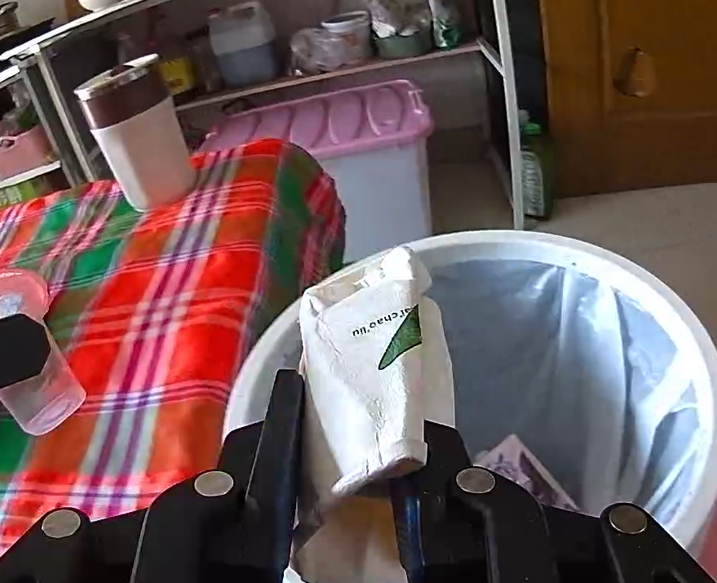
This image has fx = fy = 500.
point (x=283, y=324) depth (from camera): 28.1 centimeters
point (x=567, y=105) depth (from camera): 106.0 centimeters
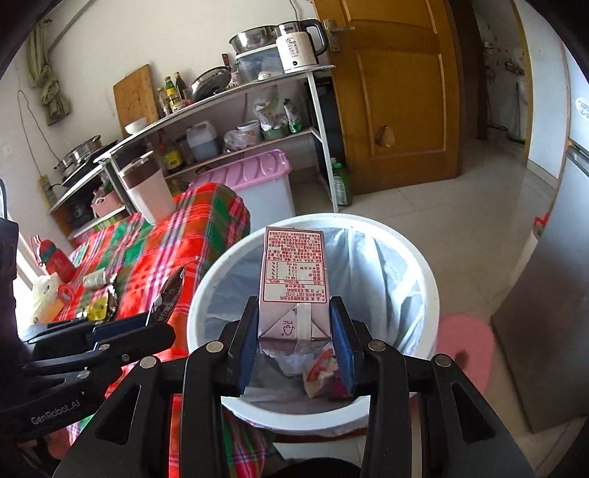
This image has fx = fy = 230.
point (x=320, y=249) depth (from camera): 13.0 centimeters
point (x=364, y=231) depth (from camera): 25.9 centimeters
